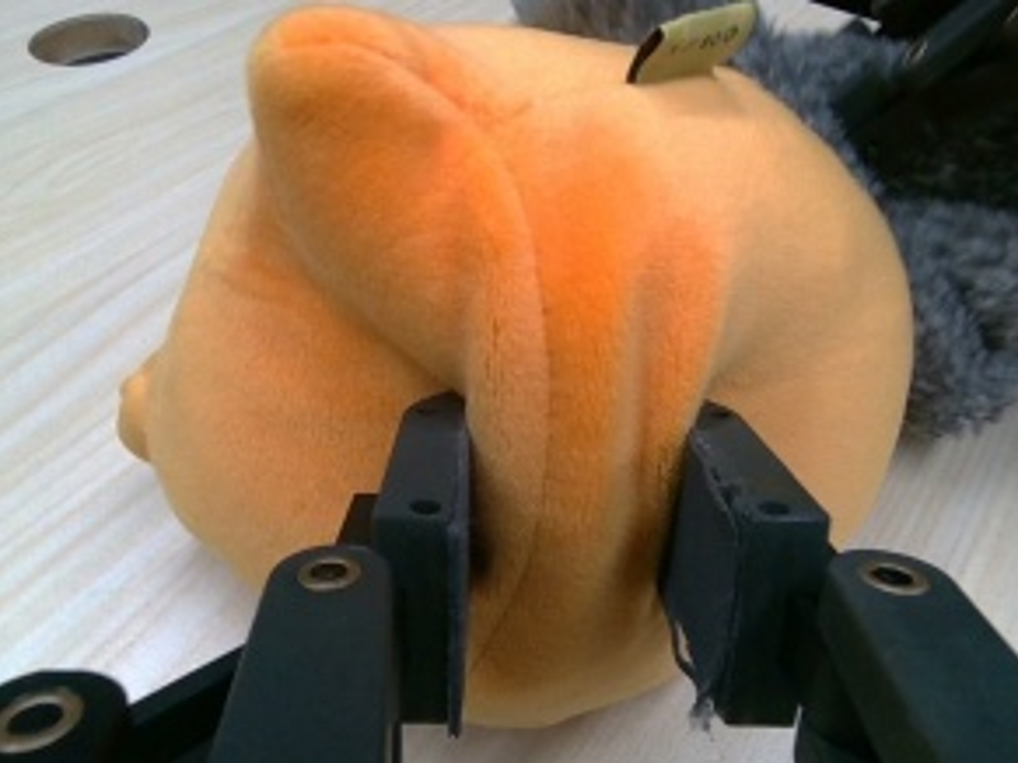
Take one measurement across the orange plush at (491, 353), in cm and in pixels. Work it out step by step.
Physical size ≈ 11.0 cm
Edges: (205, 245), (872, 498)
Size in the image = √((872 − 205)² + (498 − 245)²) = 713 px
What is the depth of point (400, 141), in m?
0.08
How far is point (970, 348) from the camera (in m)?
0.17
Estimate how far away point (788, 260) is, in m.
0.09
